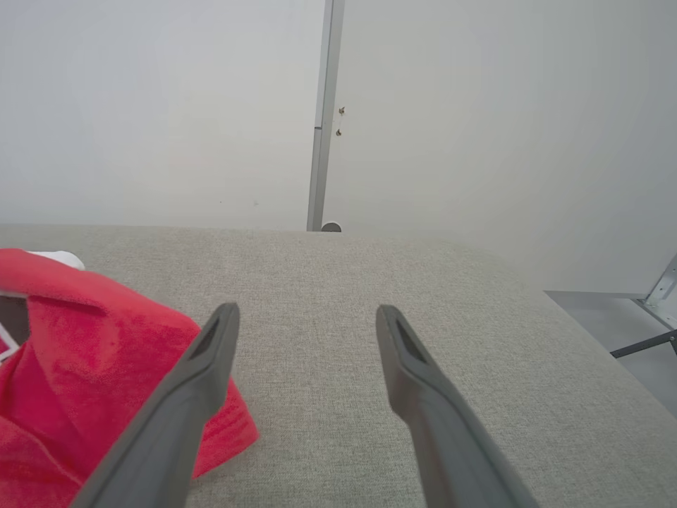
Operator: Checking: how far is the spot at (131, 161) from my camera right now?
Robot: 0.557m
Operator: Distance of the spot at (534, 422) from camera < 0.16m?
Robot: No
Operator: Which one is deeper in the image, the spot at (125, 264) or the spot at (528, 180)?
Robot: The spot at (528, 180)
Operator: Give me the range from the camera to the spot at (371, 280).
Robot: 0.352m
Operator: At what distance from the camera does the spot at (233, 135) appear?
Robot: 0.570m
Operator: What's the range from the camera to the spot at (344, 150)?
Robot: 0.669m
